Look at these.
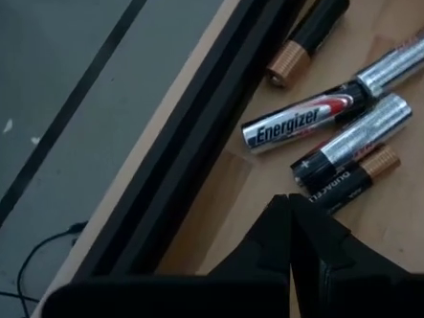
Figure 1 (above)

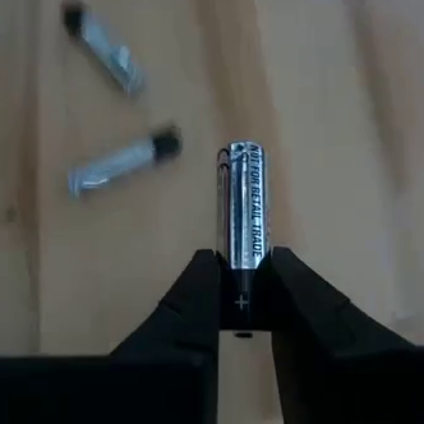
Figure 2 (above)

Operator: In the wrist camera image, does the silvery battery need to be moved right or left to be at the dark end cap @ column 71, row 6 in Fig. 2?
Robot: Left
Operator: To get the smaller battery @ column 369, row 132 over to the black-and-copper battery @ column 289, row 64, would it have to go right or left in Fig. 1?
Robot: Left
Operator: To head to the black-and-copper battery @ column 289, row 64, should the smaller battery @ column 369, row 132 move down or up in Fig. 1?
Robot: Up
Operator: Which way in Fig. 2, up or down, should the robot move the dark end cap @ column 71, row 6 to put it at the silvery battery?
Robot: Down
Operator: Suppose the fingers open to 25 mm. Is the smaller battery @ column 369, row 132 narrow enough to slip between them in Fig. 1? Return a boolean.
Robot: True
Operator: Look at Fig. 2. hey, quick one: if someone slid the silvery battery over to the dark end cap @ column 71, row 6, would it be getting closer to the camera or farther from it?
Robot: Farther
